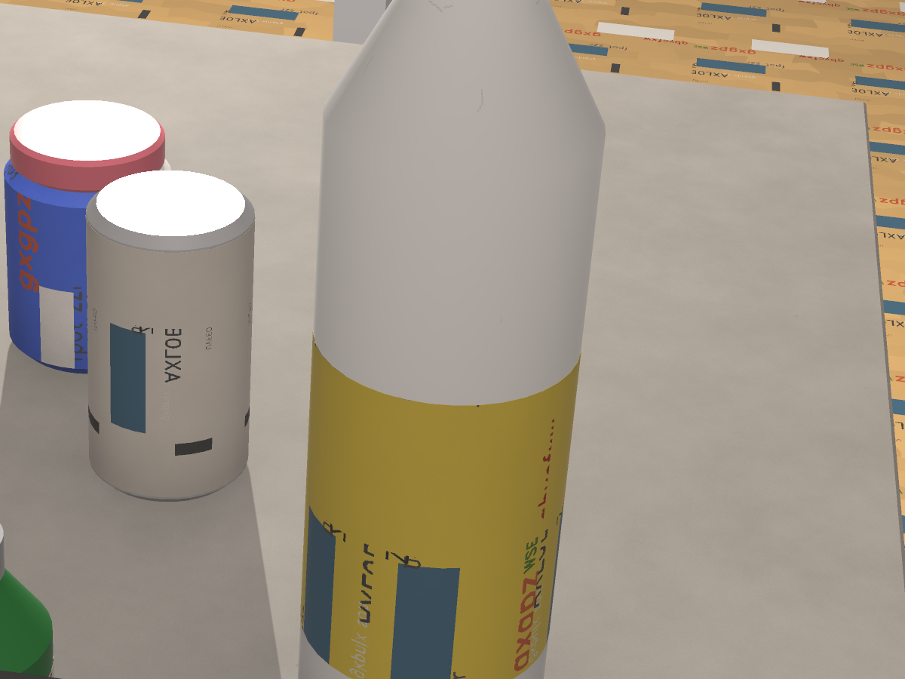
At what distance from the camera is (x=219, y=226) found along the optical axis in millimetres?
855

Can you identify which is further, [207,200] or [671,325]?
[671,325]

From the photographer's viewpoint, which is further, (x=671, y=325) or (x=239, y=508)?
(x=671, y=325)

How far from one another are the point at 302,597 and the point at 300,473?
0.162 metres

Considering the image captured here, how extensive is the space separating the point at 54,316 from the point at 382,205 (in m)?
0.344

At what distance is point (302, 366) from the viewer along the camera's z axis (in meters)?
1.007

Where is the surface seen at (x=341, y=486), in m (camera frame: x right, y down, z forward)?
(-0.036, 0.048, 0.719)

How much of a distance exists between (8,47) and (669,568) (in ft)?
1.968

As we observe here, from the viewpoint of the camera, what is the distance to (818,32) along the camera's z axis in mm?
3968

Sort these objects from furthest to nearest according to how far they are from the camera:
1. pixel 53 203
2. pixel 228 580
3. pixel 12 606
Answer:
pixel 53 203 > pixel 228 580 > pixel 12 606

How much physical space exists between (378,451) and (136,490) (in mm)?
224

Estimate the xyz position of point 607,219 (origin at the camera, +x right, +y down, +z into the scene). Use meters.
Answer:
(0.081, -0.063, 1.159)

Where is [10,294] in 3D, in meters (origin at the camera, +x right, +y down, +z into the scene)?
(-0.196, -0.020, 0.984)

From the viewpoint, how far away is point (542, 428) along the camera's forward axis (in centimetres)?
70.8

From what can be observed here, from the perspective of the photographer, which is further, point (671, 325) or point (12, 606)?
point (671, 325)

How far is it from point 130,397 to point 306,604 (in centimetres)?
15.5

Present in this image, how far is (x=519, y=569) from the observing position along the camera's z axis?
0.732 metres

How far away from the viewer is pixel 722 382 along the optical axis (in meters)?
1.020

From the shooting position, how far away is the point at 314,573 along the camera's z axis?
0.750m

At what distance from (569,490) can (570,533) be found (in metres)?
0.032

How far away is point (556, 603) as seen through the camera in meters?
0.863

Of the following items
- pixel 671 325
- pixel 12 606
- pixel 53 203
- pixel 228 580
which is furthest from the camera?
pixel 671 325

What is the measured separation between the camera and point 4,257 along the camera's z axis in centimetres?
107.7
